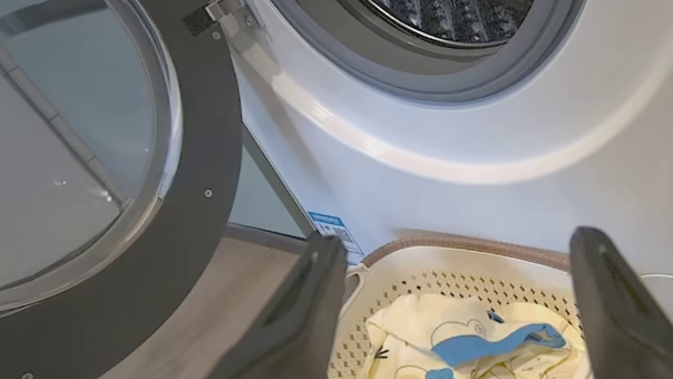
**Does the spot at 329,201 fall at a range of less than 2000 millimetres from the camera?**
yes

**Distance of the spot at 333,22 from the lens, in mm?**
511 millimetres

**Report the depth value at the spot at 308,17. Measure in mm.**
507 millimetres

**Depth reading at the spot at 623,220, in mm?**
406 millimetres

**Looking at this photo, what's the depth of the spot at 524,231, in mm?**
500 millimetres

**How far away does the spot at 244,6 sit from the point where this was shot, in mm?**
552 millimetres

